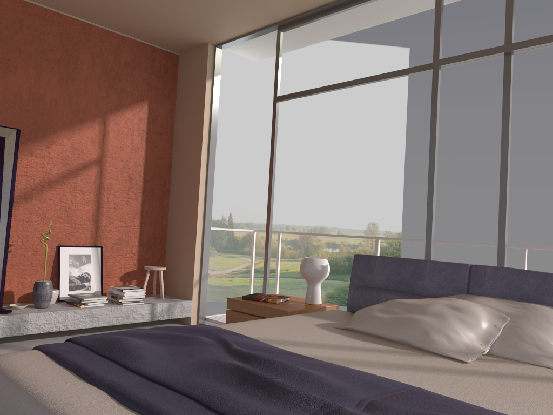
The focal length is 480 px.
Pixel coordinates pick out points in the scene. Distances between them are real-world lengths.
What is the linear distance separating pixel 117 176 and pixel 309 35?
2.56 metres

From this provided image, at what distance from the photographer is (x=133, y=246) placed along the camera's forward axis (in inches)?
212

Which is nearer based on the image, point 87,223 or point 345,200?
point 87,223

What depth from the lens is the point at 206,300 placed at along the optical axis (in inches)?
211

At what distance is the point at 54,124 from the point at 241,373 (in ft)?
13.3

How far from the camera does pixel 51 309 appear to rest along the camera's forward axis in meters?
4.32

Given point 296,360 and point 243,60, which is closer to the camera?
point 296,360

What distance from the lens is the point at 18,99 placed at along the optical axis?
4.53 meters

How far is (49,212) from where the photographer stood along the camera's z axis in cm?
473

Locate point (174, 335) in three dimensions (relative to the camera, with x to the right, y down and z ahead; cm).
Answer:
(-45, 57, 213)

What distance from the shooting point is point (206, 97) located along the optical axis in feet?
17.7

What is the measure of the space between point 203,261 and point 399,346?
3325 millimetres

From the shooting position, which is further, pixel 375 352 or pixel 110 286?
pixel 110 286

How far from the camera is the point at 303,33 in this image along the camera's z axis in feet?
16.4

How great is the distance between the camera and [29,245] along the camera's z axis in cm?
461

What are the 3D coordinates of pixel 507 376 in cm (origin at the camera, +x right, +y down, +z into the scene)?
(92, 67, 190)

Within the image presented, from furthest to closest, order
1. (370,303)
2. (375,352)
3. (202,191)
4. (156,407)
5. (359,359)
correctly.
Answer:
(202,191) > (370,303) > (375,352) > (359,359) > (156,407)

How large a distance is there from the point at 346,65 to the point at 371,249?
351 inches

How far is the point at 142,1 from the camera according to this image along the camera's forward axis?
4477 millimetres

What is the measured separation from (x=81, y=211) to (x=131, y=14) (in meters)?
2.05

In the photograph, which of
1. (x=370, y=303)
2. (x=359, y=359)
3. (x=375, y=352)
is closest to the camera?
(x=359, y=359)

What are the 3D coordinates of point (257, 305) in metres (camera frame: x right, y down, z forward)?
(-0.13, 0.69, 3.38)

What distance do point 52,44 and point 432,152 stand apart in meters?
3.78
